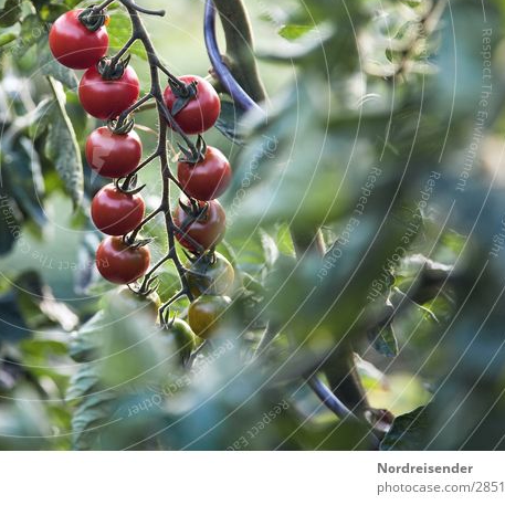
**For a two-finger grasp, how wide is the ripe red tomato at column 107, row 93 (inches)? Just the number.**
1.1

